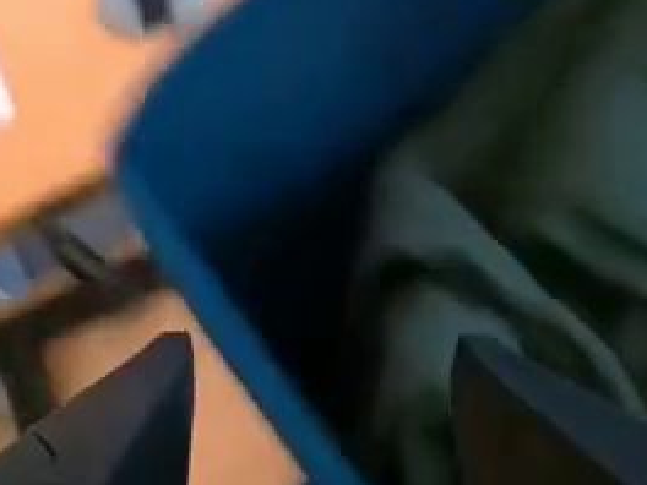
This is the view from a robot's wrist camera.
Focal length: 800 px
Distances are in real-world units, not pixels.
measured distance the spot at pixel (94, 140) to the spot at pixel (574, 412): 41 cm.
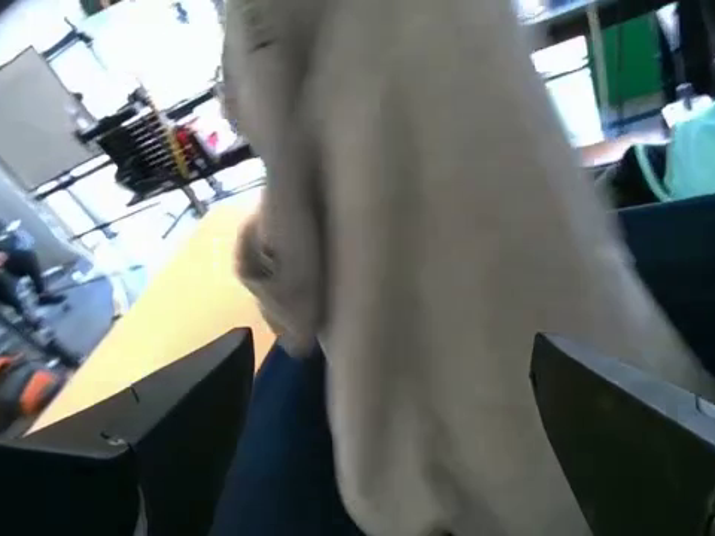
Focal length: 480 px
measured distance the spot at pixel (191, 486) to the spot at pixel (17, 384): 233 cm.
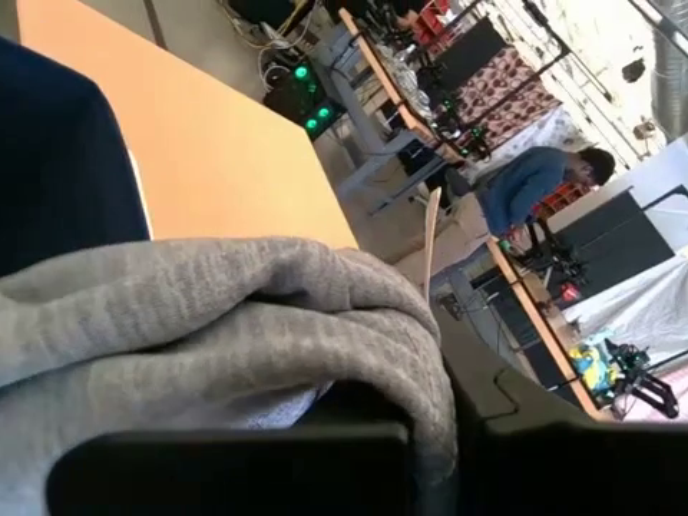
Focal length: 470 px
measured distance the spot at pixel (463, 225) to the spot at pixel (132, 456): 294 cm.
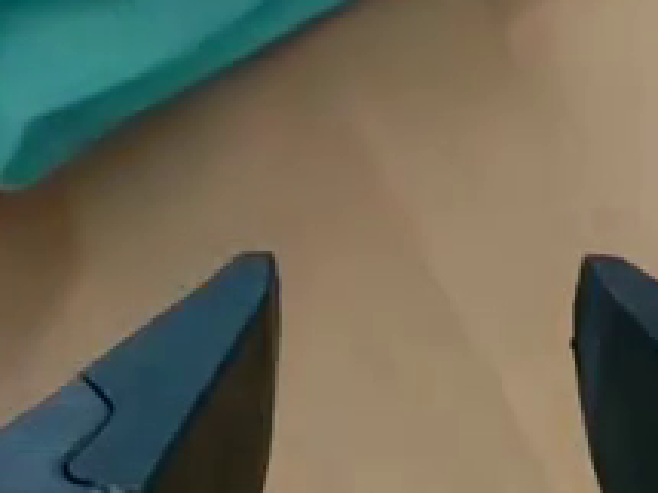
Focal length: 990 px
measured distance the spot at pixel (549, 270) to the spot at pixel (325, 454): 7 cm.
